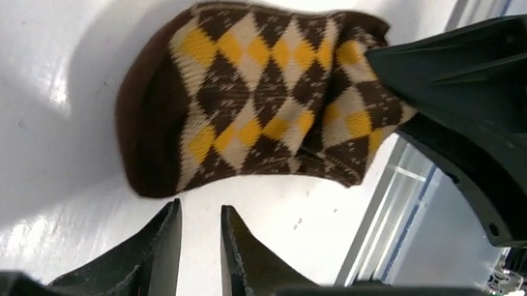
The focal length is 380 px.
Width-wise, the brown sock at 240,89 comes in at 8.2 centimetres.
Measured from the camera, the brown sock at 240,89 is 16.3 centimetres away.
